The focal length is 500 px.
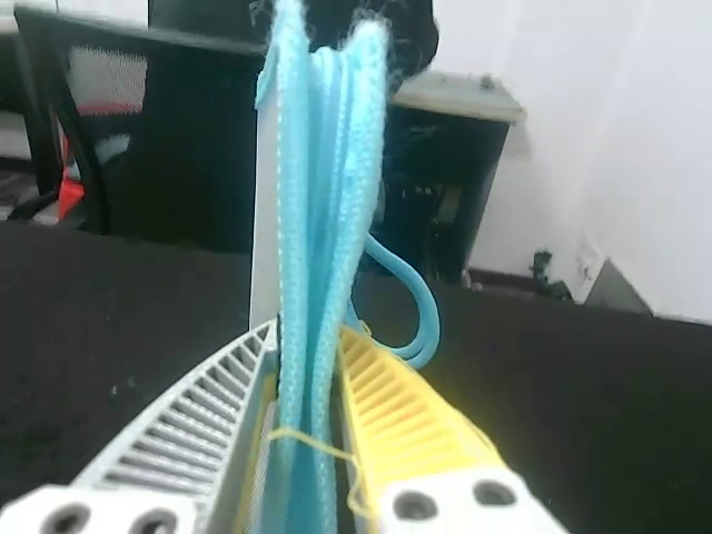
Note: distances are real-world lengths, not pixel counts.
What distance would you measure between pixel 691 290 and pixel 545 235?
0.602 metres

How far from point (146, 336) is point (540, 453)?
0.331 meters

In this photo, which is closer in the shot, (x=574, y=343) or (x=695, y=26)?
(x=574, y=343)

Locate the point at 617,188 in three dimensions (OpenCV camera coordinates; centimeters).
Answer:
(77.8, -20.3, 144.2)

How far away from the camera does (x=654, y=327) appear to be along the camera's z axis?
55.6 cm

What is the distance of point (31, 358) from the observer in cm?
40.0

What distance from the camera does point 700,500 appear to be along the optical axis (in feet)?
1.121

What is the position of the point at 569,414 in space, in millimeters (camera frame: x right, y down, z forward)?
(181, 124, 409)

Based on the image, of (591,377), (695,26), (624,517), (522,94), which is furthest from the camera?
(522,94)

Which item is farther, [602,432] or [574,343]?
[574,343]

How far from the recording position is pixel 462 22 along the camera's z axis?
4.978 ft

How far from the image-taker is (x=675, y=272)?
3.840 ft

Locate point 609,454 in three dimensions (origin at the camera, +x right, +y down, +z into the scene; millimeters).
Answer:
(195, 143, 373)

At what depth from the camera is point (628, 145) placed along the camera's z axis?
4.655 feet

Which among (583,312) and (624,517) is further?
(583,312)

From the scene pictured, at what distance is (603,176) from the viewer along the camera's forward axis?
4.993 ft

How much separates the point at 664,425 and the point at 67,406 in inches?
18.03

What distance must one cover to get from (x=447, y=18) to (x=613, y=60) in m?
0.494

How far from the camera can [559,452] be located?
0.370 m

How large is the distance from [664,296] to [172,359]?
118.5 cm

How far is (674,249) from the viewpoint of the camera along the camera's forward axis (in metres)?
1.185

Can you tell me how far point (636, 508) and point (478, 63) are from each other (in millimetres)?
1455

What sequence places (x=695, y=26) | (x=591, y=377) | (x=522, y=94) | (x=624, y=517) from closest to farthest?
(x=624, y=517), (x=591, y=377), (x=695, y=26), (x=522, y=94)
